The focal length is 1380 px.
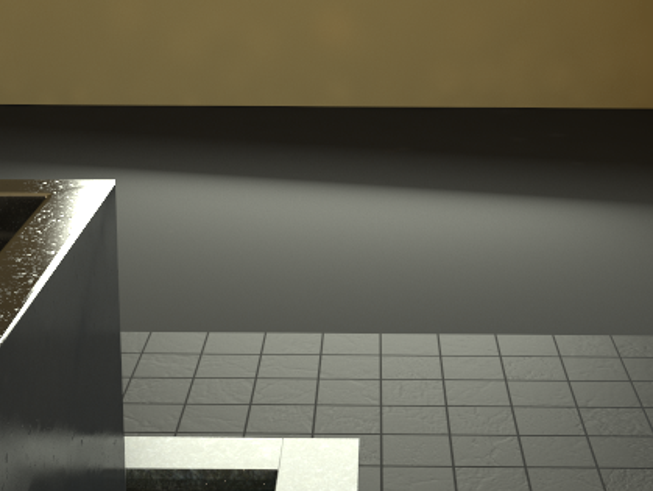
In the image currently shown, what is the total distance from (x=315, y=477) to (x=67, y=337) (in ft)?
2.92

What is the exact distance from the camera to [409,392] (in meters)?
3.40

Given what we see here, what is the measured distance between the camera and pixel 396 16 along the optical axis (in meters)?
6.43

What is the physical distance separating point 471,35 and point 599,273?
2.46 metres

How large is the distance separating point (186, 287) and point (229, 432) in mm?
999

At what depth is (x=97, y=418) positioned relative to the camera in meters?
2.30

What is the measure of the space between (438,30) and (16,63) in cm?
201

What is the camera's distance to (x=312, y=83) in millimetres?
6536

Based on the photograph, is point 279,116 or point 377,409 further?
point 279,116

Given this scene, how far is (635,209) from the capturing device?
4.89 metres

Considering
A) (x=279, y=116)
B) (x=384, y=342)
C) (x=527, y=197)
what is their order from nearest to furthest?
(x=384, y=342) < (x=527, y=197) < (x=279, y=116)

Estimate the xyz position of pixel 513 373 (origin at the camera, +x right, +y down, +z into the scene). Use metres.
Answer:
(0.47, 0.32, 3.50)

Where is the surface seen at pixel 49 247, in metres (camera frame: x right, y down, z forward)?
(-0.41, 0.00, 2.05)

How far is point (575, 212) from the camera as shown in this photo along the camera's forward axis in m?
4.86

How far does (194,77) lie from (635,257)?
2831 millimetres

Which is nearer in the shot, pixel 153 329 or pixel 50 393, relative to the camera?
pixel 50 393

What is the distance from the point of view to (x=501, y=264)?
432cm

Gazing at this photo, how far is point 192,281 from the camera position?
13.7ft

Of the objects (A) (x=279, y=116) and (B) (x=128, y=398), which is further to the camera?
(A) (x=279, y=116)

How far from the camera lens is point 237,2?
643cm

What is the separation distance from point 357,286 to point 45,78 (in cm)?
297

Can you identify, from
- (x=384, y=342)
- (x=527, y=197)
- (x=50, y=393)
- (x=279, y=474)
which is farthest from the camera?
(x=527, y=197)

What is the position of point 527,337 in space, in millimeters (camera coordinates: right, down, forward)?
(540, 245, 3732)
